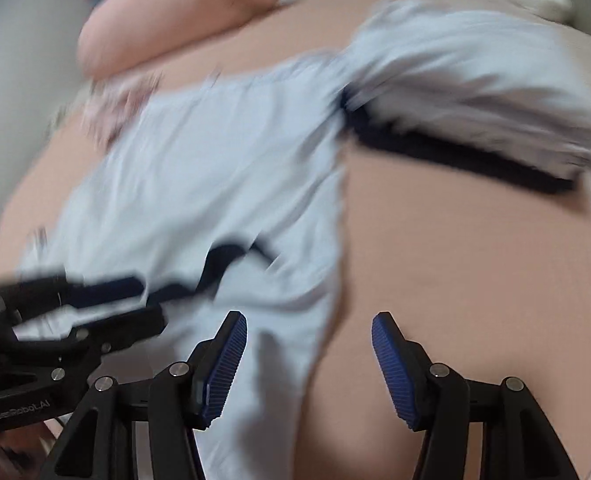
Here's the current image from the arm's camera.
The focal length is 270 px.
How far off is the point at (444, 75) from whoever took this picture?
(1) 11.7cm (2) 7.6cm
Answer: (1)
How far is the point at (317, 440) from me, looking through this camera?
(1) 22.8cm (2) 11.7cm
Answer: (2)
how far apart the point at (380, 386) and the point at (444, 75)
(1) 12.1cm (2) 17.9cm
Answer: (2)
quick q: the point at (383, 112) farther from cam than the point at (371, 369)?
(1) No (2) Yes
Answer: (2)
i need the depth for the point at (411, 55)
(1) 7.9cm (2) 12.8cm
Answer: (2)
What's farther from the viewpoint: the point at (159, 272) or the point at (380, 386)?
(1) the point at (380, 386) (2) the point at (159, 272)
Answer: (2)
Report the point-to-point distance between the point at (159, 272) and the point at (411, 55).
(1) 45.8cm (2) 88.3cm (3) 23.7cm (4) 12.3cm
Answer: (3)
